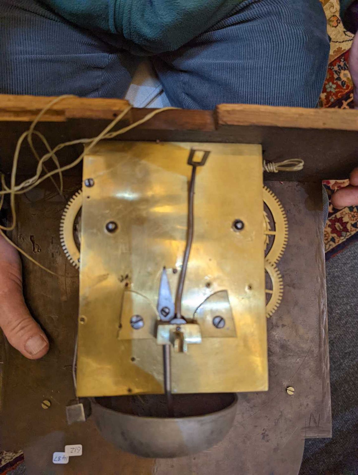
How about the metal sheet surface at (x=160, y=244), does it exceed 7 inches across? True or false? false
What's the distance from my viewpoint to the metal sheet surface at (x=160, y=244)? 35.1 centimeters or so.
